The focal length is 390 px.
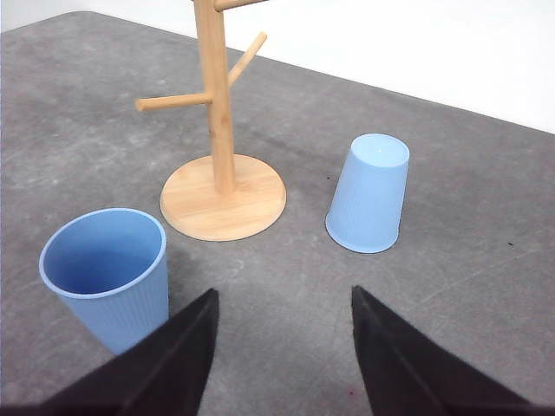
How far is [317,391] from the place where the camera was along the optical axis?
318mm

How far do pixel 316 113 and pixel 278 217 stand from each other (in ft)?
0.816

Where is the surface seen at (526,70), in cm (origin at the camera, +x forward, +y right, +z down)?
(59.4, 36.5, -20.6)

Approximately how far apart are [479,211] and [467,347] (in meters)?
0.193

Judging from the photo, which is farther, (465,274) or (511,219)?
(511,219)

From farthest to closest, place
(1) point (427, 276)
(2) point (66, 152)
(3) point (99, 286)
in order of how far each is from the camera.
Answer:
1. (2) point (66, 152)
2. (1) point (427, 276)
3. (3) point (99, 286)

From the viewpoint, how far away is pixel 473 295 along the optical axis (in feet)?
1.282

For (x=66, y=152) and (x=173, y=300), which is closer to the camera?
(x=173, y=300)

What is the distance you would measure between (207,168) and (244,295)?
18.7 centimetres

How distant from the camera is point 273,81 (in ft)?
2.365

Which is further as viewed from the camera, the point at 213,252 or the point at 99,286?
the point at 213,252

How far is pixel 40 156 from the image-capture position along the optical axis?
0.529 metres

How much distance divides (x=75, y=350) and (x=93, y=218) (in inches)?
4.73

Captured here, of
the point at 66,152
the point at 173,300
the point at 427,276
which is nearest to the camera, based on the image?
the point at 173,300

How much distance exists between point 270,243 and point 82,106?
1.363 feet

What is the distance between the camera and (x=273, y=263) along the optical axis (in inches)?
16.16

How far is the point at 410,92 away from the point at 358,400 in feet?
1.807

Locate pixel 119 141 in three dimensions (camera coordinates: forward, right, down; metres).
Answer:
(0.560, -0.236, -0.093)

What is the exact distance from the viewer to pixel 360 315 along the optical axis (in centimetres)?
11.0

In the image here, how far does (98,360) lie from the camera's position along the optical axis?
329 mm

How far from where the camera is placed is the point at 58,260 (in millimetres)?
289

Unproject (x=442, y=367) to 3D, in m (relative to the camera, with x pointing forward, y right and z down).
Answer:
(0.079, 0.032, 0.032)

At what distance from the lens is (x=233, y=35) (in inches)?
32.08
